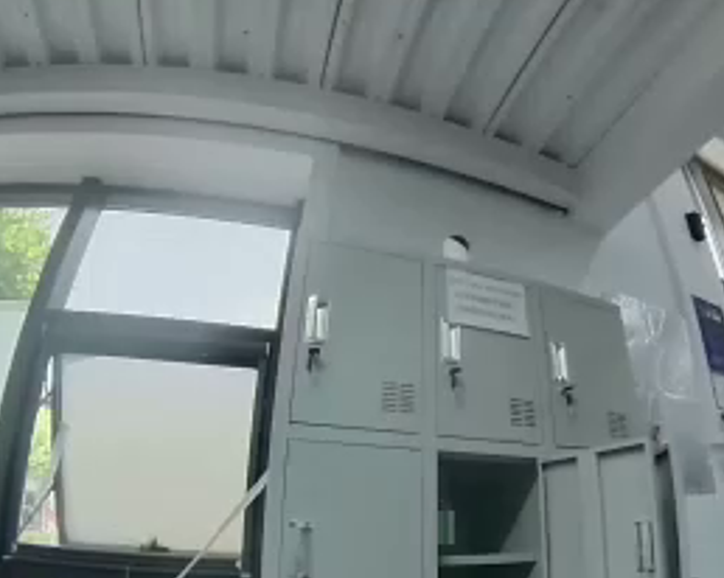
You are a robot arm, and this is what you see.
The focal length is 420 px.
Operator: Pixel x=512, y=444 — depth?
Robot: 813 mm
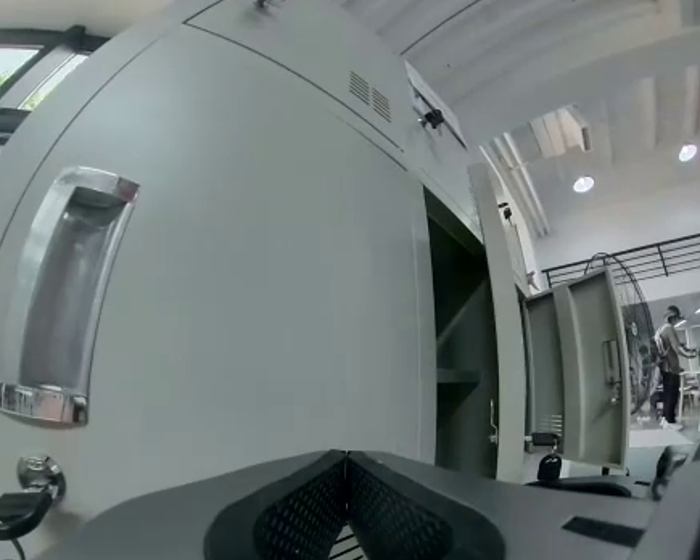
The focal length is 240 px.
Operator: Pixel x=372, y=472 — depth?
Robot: 73 mm
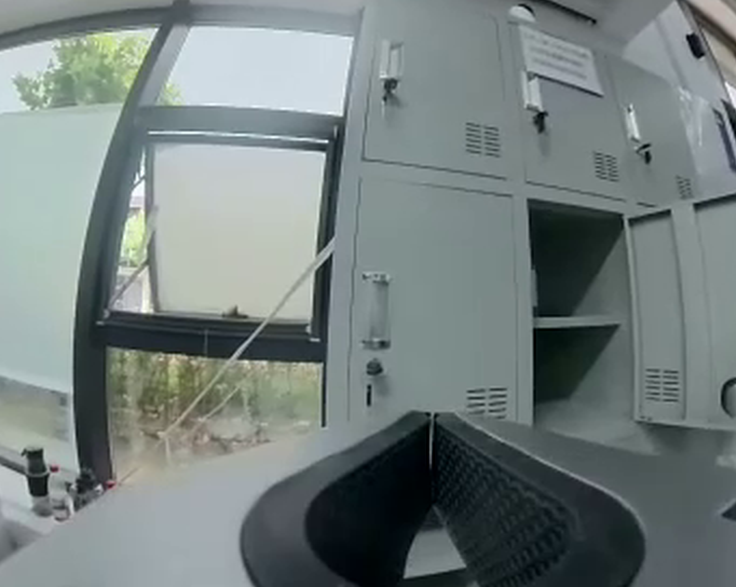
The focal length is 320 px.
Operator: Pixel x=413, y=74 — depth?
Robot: 505 mm
